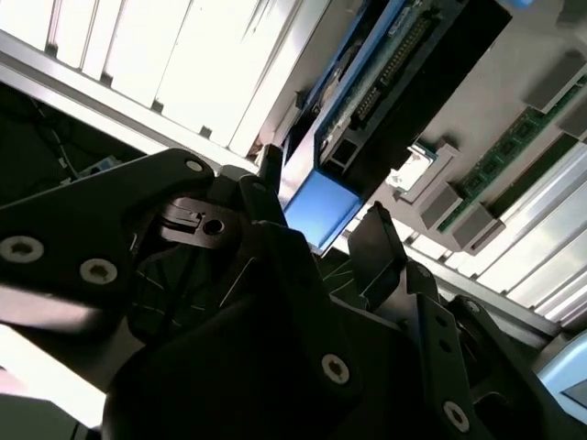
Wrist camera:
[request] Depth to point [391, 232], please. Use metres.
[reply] The depth is 0.139 metres.
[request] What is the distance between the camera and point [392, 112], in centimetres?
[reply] Its depth is about 11.6 centimetres.
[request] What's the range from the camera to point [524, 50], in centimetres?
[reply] Maybe 23.7 centimetres.
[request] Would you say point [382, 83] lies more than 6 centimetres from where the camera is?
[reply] Yes
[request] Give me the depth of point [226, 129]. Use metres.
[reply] Looks like 0.281 metres.
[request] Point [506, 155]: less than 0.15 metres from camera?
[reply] No
